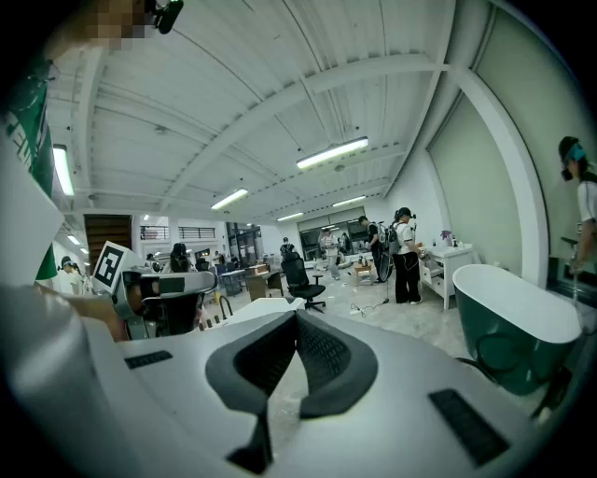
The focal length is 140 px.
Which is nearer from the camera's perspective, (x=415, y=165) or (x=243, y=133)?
(x=243, y=133)

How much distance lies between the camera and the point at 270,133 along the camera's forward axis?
170.0cm

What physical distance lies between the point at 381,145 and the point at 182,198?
15.054 ft

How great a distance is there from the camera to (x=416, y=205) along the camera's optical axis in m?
2.699

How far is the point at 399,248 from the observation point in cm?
176.1

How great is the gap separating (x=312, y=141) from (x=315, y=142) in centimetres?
6.0

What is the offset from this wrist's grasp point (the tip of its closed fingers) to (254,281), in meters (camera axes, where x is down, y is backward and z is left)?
(0.815, -2.915, 0.992)

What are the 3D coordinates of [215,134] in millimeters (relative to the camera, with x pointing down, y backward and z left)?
(-1446, -1459, 1111)

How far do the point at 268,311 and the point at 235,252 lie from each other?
421.8 cm

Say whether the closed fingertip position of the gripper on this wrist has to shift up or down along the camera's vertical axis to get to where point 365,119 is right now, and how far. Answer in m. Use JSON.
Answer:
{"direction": "up", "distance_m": 1.879}

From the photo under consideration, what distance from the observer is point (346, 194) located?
4498 mm

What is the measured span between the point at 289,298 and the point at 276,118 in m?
2.395

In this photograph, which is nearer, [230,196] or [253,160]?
[253,160]

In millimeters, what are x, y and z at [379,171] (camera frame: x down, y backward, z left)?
(-1996, -3391, -2243)

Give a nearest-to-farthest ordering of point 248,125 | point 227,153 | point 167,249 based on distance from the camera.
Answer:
point 248,125 → point 227,153 → point 167,249

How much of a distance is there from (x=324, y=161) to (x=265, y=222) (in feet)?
9.645

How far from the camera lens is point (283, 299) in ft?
6.101

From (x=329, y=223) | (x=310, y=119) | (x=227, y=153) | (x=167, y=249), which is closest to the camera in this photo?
(x=310, y=119)

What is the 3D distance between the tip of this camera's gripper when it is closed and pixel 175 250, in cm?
227.0

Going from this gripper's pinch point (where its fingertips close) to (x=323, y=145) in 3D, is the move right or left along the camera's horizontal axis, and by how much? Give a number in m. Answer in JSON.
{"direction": "right", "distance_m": 0.428}

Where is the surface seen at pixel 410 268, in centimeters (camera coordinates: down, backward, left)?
(36.5, -168.5, -159.3)

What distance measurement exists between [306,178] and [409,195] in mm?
2644

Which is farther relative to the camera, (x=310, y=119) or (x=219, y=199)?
(x=219, y=199)

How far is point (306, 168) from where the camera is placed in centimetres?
289.6

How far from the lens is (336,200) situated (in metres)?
4.655

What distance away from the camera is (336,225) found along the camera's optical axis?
4987 millimetres

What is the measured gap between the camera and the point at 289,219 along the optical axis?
524.1cm
